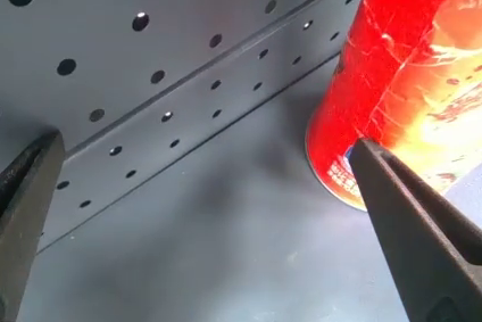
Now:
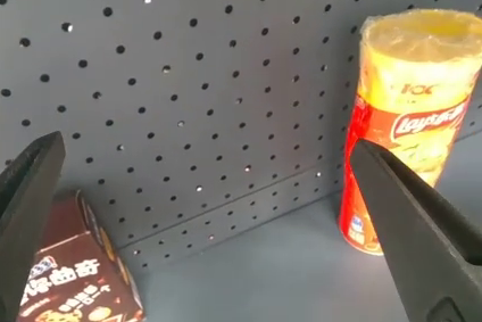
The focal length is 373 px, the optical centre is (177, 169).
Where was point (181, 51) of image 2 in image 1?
out of view
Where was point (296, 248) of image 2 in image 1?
[278, 191]
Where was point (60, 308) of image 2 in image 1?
out of view
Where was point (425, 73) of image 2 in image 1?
out of view
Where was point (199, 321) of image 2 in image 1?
out of view
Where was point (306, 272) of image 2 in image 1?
[307, 245]
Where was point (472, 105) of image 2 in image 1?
out of view
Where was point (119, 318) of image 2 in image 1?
out of view
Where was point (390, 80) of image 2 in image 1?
out of view
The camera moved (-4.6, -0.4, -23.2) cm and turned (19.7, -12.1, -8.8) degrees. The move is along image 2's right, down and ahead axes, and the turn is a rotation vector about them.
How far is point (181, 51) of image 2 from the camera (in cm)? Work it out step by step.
In image 1: out of view, so can't triangulate
Depth by eye ≈ 24.5 cm
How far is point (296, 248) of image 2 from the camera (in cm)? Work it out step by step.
In image 1: (278, 191)
Lens distortion: small
With the camera's turn undone = (278, 191) rotated by (-19.7, 12.1, 8.8) degrees = (368, 362)
Disparity in y = 362 - 248 = 114 px
Pixels from centre = 362 - 169 = 193 px
Depth = (focal length * move down - pixels from centre * move ahead) / disparity = (373 * (-0.4) - 193 * (-23.2)) / 114 = (-149.2 - (-4477.6)) / 114 = 4328.4 / 114 = 38.0 cm
